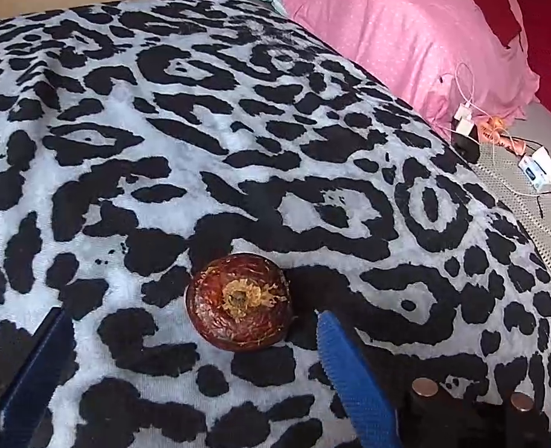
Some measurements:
The brown-red round fruit at x=237, y=303 lies at roughly 13.9 centimeters from the camera.
Along the camera's viewing axis, the pink pillow at x=396, y=12 is 94.4 centimeters out.
Of point x=492, y=52 and point x=297, y=279, nearest the camera position is point x=297, y=279.
Looking through the camera, the leopard-print blanket at x=76, y=133 is about 19.1 centimeters away.
